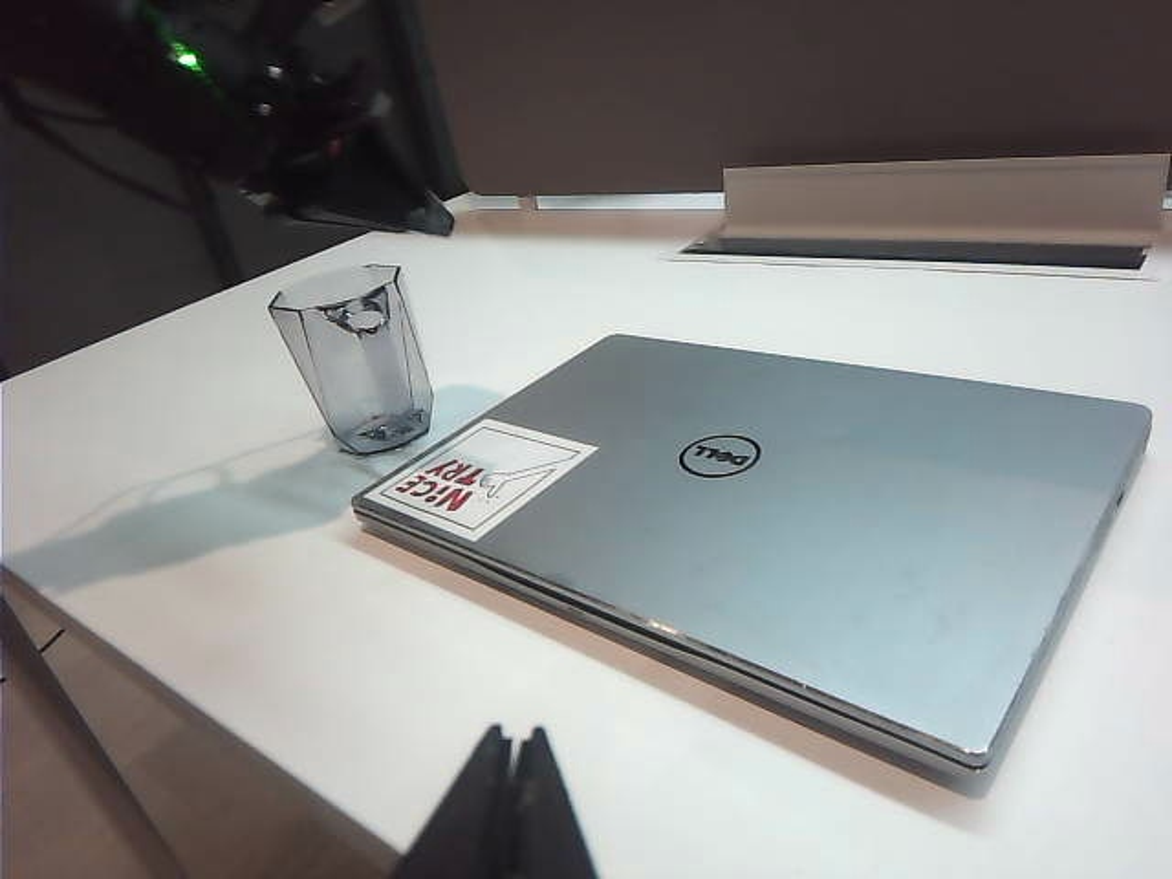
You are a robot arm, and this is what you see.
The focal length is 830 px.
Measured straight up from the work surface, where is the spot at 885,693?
Its height is 1.8 cm.
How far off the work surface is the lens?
The camera is at 23.1 cm.
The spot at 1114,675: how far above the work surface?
Its height is 0.0 cm.
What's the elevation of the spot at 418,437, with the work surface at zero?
It's 0.0 cm up.
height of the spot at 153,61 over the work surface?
Its height is 23.6 cm.
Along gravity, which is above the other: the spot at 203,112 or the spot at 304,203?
The spot at 203,112 is higher.
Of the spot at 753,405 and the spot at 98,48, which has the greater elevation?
It's the spot at 98,48.
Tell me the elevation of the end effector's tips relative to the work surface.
The tips are 15.6 cm up.
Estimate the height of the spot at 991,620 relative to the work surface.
Its height is 1.9 cm.
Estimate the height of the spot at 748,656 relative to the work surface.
It's 1.8 cm up.
